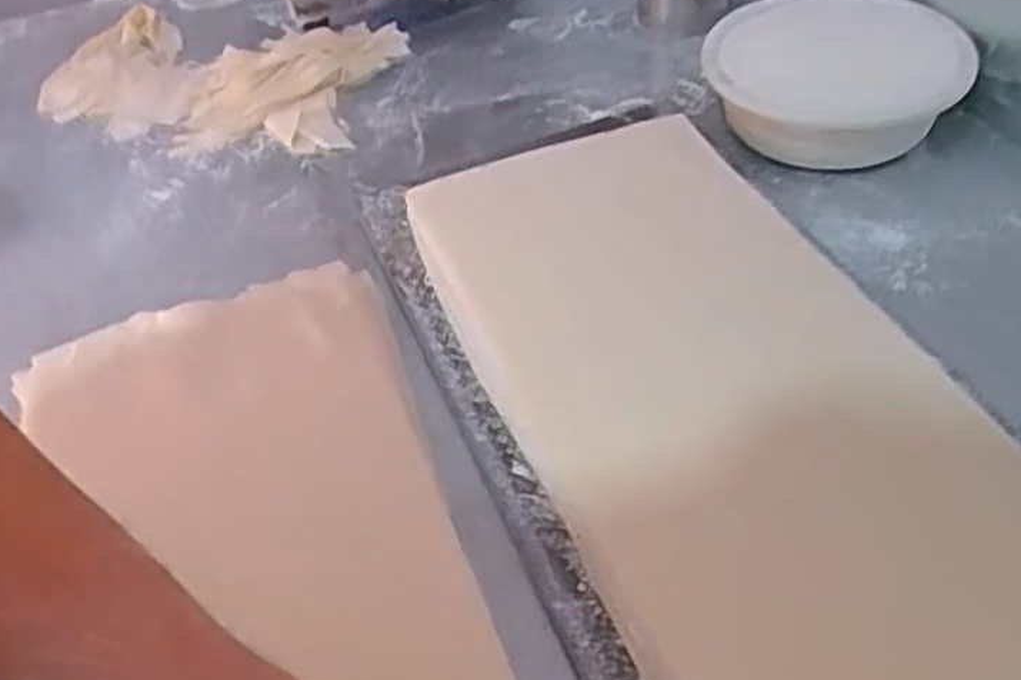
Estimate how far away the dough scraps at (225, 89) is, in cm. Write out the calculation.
Endpoints: (38, 110), (407, 38)
Real size ≈ 34.5 cm
Size in pixels = √((407 - 38)² + (110 - 38)²) = 376 px
Focal length ≈ 940 px
Depth = focal length · real size / size in pixels = 940 · 34.5 / 376 = 86.2 cm
